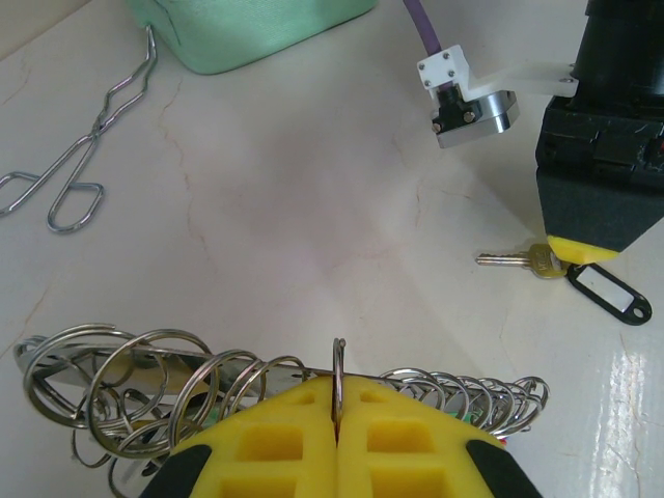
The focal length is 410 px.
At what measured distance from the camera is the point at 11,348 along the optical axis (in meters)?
0.252

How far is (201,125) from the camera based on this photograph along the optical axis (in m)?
0.352

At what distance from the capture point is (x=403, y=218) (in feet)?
0.921

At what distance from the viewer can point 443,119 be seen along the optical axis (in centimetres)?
22.4

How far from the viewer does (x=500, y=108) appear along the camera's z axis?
0.208 metres

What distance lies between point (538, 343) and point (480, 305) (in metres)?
0.037

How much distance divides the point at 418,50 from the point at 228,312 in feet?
0.987

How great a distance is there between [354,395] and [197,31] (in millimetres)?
372

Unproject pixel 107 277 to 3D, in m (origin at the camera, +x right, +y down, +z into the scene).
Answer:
(-0.153, 0.020, 0.275)

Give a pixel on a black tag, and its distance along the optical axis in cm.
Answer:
(610,295), 23.7 cm

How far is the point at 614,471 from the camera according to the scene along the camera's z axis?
19.1 centimetres

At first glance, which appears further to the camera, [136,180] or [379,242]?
[136,180]

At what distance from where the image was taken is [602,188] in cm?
18.6

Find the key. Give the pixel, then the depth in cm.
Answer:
(519, 259), 25.4 cm

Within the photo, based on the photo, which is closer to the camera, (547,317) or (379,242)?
(547,317)

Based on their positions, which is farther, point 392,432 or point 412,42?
point 412,42

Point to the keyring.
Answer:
(135, 374)

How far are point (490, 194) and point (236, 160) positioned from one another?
195 millimetres

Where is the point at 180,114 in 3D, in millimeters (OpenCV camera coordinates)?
(-136, -119, 362)

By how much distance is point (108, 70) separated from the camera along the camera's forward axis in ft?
1.343
